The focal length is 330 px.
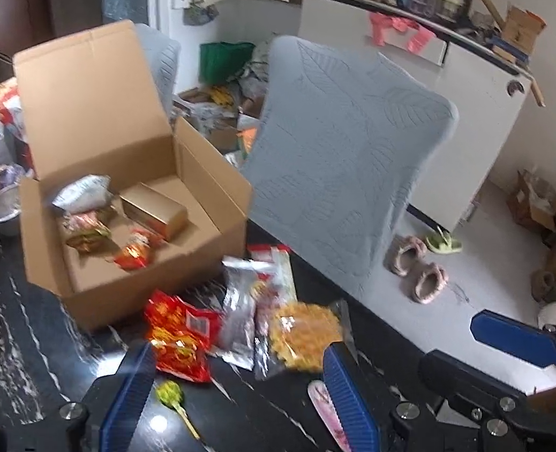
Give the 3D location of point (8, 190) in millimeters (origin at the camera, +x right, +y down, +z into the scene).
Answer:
(-460, -77, 427)

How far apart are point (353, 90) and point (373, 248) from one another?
0.348 m

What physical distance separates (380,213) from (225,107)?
5.521ft

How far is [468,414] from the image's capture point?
0.309 ft

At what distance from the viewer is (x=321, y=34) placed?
149.2cm

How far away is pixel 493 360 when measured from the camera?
1170 mm

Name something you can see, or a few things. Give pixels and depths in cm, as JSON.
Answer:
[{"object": "green lollipop", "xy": [169, 396], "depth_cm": 29.0}, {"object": "silver foil pouch", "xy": [240, 321], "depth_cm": 34.7}, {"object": "grey-covered chair", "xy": [345, 164], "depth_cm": 70.3}, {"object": "open cardboard box", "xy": [125, 196], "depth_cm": 45.1}, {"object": "pale crinkled bag", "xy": [82, 191], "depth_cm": 40.0}, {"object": "gold carton", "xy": [155, 215], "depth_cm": 43.0}]

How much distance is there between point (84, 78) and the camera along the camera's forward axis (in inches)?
17.06

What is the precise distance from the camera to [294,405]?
12.71 inches

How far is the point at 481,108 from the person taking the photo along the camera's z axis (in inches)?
47.05

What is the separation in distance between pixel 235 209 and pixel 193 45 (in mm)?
2010

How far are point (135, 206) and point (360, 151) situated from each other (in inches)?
18.47

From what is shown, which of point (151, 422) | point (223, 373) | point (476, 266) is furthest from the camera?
point (476, 266)

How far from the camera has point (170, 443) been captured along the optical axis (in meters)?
0.271

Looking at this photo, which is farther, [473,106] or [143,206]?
[473,106]

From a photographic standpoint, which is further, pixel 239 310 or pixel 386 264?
pixel 386 264

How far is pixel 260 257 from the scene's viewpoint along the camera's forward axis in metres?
0.449

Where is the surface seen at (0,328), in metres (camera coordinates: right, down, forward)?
(-0.370, 0.130, 0.310)
